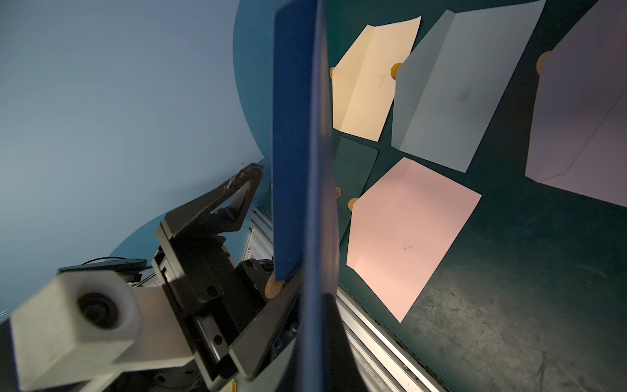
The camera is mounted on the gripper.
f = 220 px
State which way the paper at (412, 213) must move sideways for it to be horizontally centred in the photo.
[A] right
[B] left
[B] left
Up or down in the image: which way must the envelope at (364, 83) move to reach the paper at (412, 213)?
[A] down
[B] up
[A] down
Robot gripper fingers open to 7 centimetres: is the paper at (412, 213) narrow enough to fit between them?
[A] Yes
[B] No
[B] No
